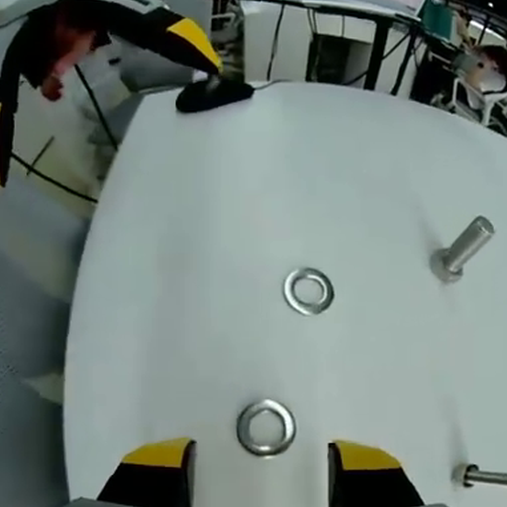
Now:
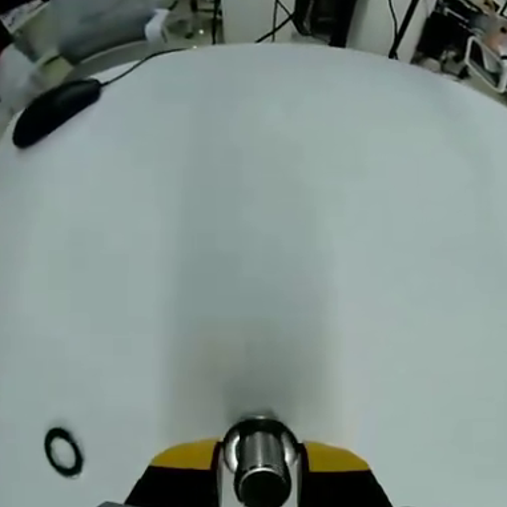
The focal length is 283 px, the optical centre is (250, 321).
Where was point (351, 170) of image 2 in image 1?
[431, 160]
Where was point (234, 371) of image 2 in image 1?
[419, 233]
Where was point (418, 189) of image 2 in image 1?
[462, 172]
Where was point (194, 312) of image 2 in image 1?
[389, 204]
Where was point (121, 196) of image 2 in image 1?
[316, 147]
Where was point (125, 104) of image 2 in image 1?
[282, 103]
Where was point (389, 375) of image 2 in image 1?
[482, 247]
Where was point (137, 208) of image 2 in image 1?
[331, 155]
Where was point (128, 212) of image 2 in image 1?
[326, 155]
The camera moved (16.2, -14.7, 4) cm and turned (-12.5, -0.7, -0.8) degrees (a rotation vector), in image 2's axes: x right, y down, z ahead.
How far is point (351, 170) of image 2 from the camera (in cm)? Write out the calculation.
Match in image 1: (431, 160)
Lens distortion: too large to triangulate
Estimated depth ≈ 16.5 cm
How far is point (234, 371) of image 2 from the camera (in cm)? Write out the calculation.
Match in image 1: (419, 233)
Lens distortion: too large to triangulate
Estimated depth ≈ 14.7 cm
